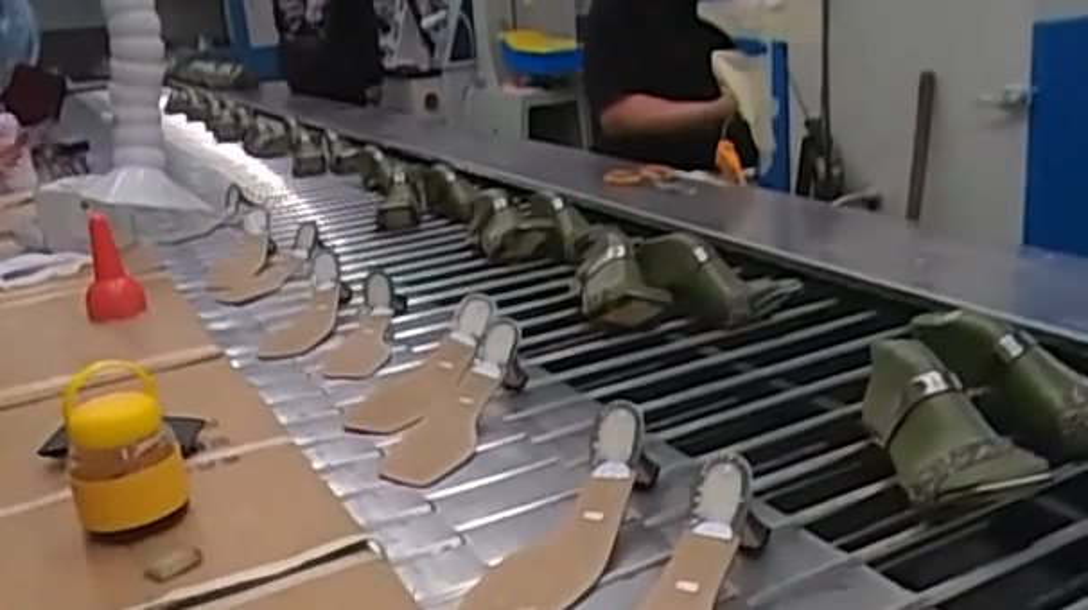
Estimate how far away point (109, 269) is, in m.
1.252
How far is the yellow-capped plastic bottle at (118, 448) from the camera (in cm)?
76.3
